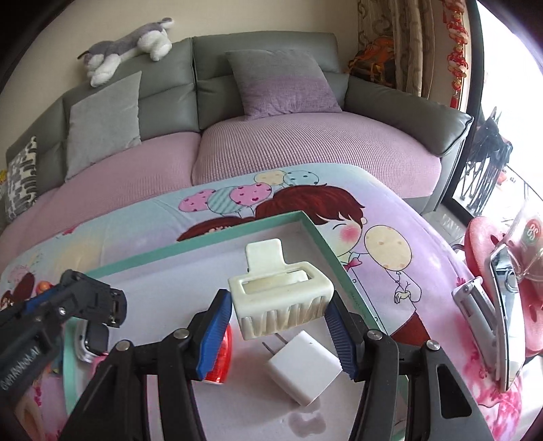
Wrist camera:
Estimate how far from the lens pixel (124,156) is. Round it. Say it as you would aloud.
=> Fifty-four centimetres.
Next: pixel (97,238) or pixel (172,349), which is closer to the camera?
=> Pixel (172,349).
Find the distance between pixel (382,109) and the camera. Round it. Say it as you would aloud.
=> Sixty-eight centimetres.
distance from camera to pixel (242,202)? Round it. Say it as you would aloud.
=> Twenty-nine centimetres.
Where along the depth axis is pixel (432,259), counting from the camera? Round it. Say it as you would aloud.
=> Twenty centimetres.
